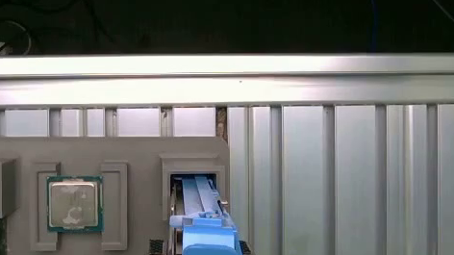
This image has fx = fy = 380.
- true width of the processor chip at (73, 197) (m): 0.034
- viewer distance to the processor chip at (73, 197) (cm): 25.2
